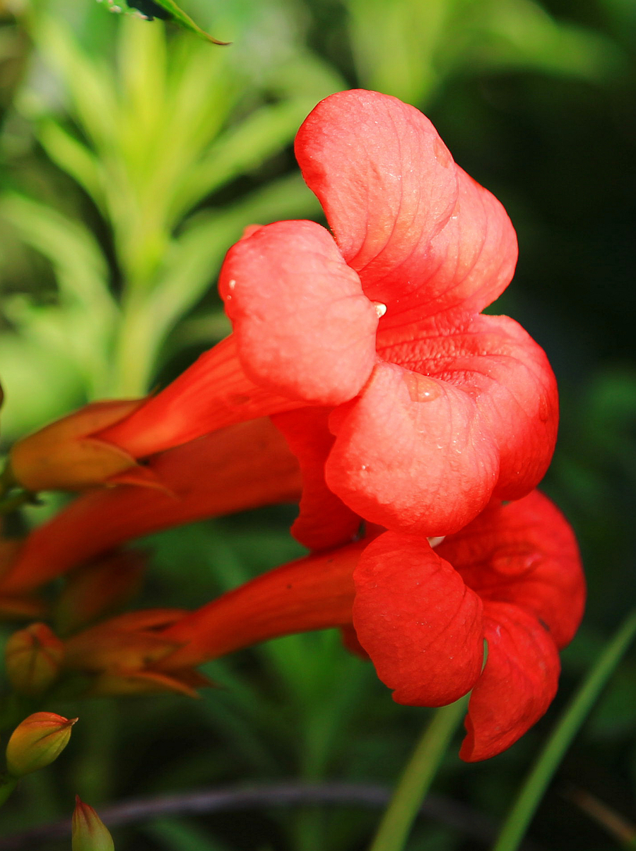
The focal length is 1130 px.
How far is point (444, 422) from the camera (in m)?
0.139
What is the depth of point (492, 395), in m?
0.150
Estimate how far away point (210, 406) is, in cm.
15.6
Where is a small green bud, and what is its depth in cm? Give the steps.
Position in the image: (37, 742)
Endpoints: (7, 769), (75, 718)
Span in pixels = √((75 - 7)² + (769 - 718)²) = 85 px
True span ≈ 1.1 cm
Depth = focal length × true span / span in pixels = 1130 × 1.1 / 85 = 14.6 cm
